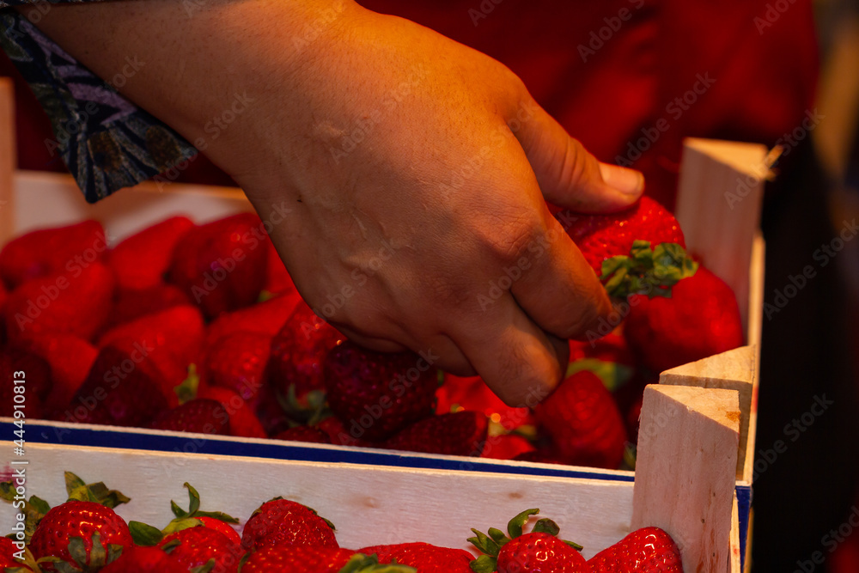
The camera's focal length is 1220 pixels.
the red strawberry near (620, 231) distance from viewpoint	36.7 cm
